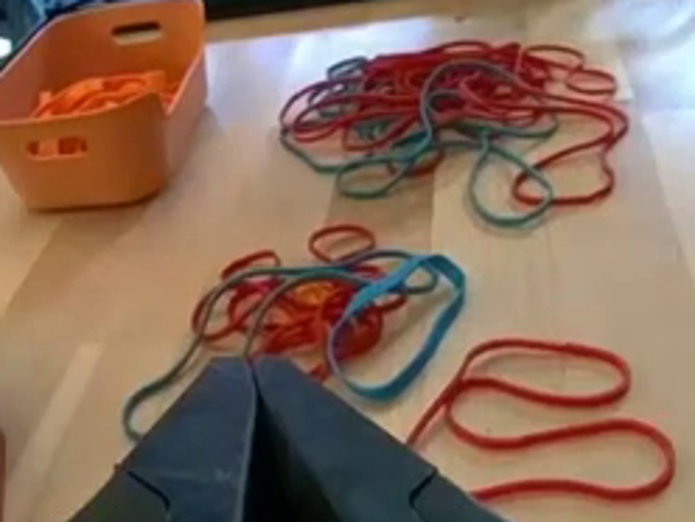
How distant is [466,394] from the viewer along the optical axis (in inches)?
12.64

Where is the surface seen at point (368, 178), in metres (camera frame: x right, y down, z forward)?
(0.008, -0.040, 0.447)

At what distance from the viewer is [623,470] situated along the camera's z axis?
28.8 cm

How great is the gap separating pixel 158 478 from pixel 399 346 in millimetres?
277

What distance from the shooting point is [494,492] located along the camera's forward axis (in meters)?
0.285

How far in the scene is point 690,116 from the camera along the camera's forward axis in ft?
1.490

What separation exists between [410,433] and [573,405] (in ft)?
0.171

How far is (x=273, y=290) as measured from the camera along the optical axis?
37.7 centimetres

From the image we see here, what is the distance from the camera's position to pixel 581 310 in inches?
13.79

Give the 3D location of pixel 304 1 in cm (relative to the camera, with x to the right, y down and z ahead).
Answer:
(-3.3, -18.7, 65.5)

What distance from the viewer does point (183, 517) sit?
0.065m

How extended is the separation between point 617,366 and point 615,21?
11.64 inches

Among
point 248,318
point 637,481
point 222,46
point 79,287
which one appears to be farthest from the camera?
point 222,46

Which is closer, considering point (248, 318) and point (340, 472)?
point (340, 472)

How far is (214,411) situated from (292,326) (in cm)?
27.3

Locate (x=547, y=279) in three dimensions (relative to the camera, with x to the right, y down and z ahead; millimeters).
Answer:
(73, 7, 366)

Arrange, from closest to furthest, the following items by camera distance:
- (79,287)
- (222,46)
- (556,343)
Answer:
(556,343)
(79,287)
(222,46)

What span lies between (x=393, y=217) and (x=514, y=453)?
0.145m

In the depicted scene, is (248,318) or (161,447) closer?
(161,447)

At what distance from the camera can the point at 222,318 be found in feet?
1.215

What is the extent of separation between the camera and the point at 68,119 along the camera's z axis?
424mm

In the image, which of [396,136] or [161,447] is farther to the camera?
[396,136]

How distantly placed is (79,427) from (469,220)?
0.611ft
